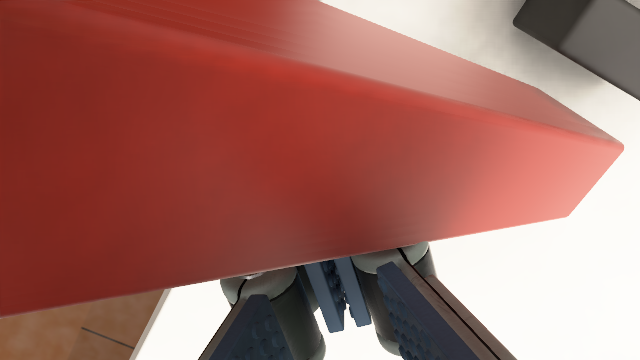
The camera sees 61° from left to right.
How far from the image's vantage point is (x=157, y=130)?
4.5 centimetres

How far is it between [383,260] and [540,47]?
0.512 ft

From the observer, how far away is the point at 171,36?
0.042 m

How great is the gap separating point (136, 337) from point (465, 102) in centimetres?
138.1

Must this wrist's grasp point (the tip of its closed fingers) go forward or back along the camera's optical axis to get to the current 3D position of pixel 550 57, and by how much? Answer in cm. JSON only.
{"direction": "forward", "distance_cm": 5.2}

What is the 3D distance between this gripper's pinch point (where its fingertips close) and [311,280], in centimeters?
5.6

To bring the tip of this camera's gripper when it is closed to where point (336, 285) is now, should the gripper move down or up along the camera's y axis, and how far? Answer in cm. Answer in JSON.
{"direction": "down", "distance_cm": 2.5}

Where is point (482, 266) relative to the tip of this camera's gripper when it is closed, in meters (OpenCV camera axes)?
(0.074, 0.042, 0.096)

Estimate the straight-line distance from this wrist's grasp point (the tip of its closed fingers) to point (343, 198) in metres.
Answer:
0.097

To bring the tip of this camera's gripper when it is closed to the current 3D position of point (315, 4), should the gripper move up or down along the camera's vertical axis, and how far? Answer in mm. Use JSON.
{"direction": "up", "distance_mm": 29}

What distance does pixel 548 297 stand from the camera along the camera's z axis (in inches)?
10.75

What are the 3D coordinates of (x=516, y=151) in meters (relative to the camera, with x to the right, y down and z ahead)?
(0.038, -0.006, 0.106)

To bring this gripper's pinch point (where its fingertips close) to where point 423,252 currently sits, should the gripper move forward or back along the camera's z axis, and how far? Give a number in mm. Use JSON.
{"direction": "back", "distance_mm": 65}

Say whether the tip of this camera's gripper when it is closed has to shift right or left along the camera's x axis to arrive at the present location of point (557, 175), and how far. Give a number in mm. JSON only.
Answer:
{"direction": "right", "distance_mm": 55}

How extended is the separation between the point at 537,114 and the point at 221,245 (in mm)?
83

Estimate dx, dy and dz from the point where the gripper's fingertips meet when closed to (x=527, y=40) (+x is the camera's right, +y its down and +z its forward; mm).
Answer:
(78, -56, 49)

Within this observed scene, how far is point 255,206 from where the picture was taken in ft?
0.202

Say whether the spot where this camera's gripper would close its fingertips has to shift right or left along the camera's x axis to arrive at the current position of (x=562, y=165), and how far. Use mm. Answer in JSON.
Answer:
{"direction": "right", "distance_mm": 55}

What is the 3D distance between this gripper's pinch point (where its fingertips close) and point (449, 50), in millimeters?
87

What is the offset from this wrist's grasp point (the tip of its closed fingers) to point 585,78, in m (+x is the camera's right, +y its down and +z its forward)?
(0.105, -0.042, 0.055)
